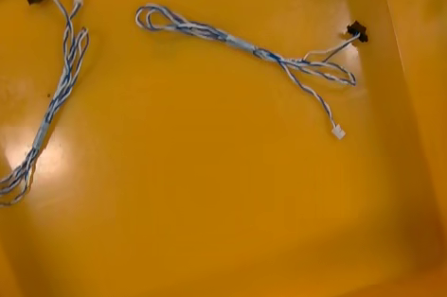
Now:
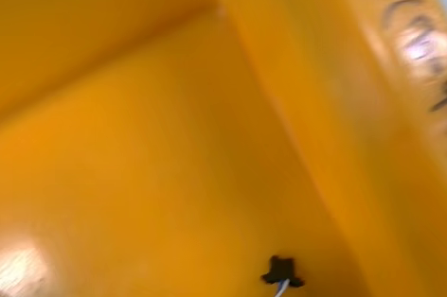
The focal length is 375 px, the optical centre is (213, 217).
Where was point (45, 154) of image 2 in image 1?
out of view
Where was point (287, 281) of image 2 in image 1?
[358, 34]
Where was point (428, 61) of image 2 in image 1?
out of view
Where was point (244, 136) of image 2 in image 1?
out of view
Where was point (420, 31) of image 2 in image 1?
out of view
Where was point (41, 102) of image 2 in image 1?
out of view
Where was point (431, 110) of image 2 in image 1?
out of view
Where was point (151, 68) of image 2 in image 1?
out of view
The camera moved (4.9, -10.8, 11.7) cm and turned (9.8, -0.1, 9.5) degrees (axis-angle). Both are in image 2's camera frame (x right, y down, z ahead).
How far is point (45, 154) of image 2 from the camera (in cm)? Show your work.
Same point in image 1: out of view, so can't triangulate
Depth ≈ 13.8 cm
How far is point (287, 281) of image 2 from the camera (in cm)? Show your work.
Same point in image 1: (358, 34)
Lens distortion: small
Corrected for the turn = (358, 34) rotated by (-9.8, 0.1, -9.5) degrees = (324, 88)
Disparity in y = 88 − 281 = -193 px
Pixels from centre = 88 − 217 = -129 px
Depth = (focal length × move down − pixels from centre × move ahead) / disparity = (375 × (-10.8) − (-129) × 11.7) / (-193) = (-4050 − (-1509.3)) / (-193) = -2540.7 / (-193) = 13.2 cm
